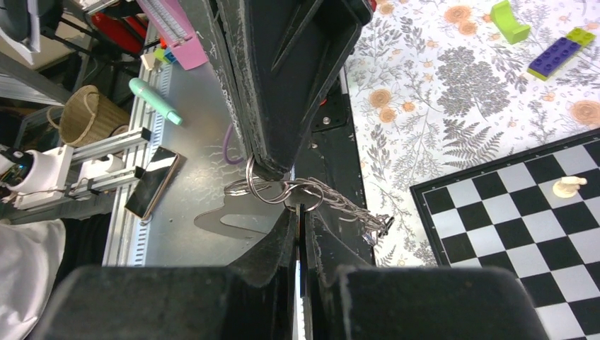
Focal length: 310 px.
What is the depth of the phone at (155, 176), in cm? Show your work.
True size ≈ 15.9 cm
Endpoints: (135, 214), (170, 151)
Size in the image = √((170 − 135)² + (214 − 151)²) = 72 px
Distance = focal length × true size / size in the image = 310 × 15.9 / 72 = 68.5 cm
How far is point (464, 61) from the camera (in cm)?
53.3
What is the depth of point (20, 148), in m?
2.14
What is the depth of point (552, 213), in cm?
39.2
